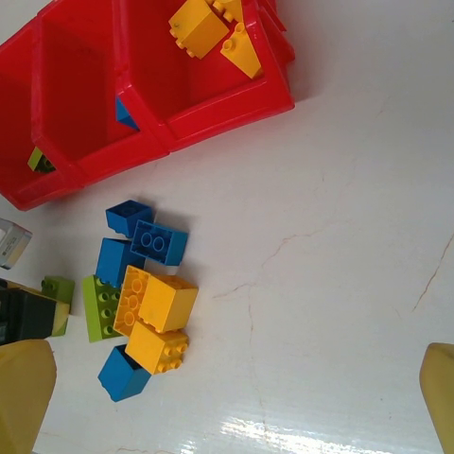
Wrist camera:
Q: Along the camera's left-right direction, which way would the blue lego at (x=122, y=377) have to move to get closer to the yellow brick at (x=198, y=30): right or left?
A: Right
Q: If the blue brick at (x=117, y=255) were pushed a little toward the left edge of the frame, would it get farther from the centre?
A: Yes
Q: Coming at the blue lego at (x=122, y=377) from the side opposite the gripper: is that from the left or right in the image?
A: Left
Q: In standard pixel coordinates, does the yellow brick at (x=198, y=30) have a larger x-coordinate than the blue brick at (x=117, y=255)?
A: Yes
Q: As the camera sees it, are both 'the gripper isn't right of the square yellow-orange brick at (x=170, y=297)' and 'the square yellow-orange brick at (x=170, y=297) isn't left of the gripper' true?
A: No
